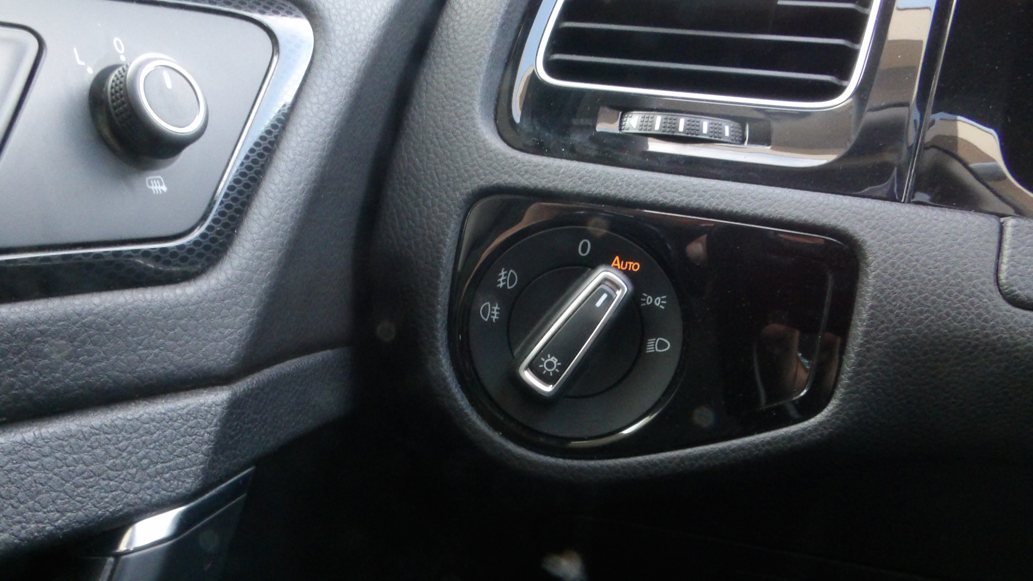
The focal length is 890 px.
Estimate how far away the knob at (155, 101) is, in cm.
22.6
